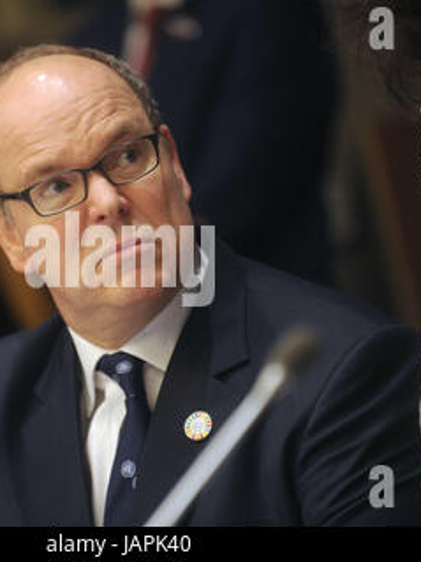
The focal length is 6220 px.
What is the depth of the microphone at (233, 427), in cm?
470.6
